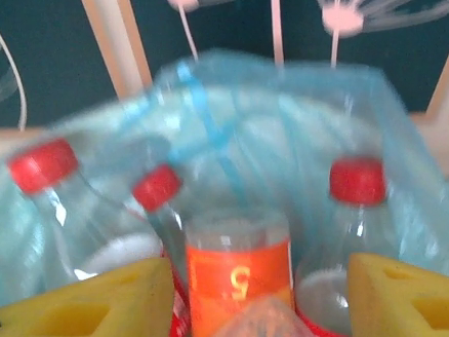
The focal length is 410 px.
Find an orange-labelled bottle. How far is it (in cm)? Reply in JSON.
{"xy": [239, 273], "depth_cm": 19.5}
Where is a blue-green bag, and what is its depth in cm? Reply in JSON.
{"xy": [229, 123], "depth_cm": 24.7}
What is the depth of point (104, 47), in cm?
39.8
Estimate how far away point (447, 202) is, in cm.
17.9
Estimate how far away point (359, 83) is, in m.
0.21
